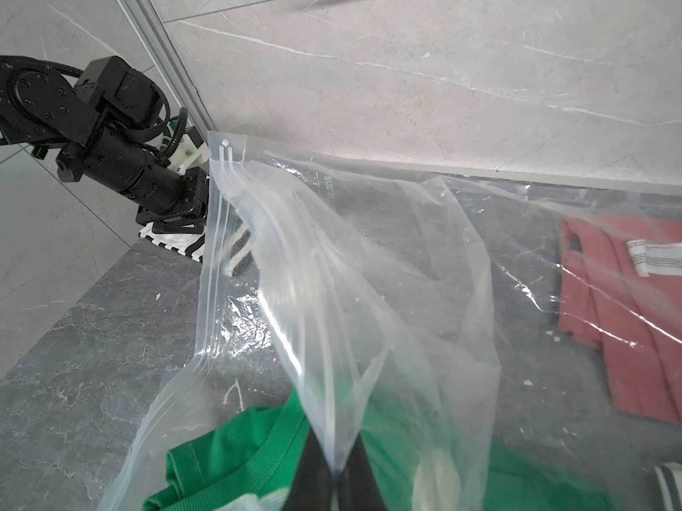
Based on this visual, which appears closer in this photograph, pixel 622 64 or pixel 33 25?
pixel 622 64

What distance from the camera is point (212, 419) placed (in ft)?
0.964

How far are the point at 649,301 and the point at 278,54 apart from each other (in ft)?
1.817

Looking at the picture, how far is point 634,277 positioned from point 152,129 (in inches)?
20.88

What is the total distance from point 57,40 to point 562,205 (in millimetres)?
755

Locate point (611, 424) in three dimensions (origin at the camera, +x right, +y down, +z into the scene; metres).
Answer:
(0.214, 0.125, 0.226)

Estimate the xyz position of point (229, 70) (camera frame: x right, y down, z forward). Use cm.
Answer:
(-20.6, -31.7, 52.7)

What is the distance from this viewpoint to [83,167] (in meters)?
0.284

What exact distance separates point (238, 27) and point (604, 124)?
20.90 inches

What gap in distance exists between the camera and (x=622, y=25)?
28.0 centimetres

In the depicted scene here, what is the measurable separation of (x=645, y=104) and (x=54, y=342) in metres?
0.795

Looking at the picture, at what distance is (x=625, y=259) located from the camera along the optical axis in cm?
30.1

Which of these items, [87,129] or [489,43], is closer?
[87,129]

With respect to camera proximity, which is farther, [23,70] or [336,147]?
[336,147]

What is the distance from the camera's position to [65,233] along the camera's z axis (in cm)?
48.6

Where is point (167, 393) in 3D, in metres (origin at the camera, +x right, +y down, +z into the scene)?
(-0.195, 0.145, 0.322)

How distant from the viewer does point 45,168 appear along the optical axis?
44.9cm

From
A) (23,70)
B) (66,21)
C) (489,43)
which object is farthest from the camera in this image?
(66,21)

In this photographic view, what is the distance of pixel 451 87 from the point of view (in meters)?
0.384

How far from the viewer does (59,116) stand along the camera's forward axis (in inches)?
9.45

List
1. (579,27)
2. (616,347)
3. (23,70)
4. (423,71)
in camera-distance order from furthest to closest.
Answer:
1. (423,71)
2. (579,27)
3. (616,347)
4. (23,70)

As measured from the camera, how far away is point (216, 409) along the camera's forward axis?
29.9 cm

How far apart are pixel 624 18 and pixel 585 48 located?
0.105 feet
